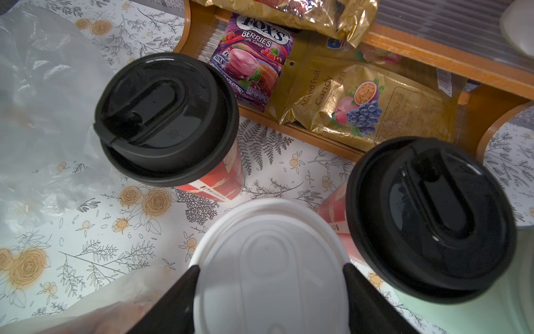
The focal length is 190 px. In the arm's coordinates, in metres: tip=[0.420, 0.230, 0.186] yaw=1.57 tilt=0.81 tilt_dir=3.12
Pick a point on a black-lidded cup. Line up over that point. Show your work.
Black-lidded cup: at (164, 116)
Where the gripper would land: (270, 275)
Offset right in the image ~ -0.063 m
Offset up in the image ~ 0.078 m
Image right, in the arm's axes = (cos(yaw), sin(yaw)) = (cos(1.57), sin(1.57)) = (0.001, 1.000)
Image up, in the arm's axes = (-sin(yaw), cos(yaw)) = (-1.000, 0.001)
Move = offset right * image right + offset up * image up = -0.063 * (0.001, 1.000) + 0.078 * (-1.000, 0.001) = (-0.078, -0.063) m
Target = tip + move = (0.420, 0.230) + (-0.078, -0.063) = (0.342, 0.167) m
Distance to move = sqrt((-0.078)**2 + (-0.063)**2) = 0.100 m
Already lined up (within 0.02 m)? 0.100 >= 0.02, so no
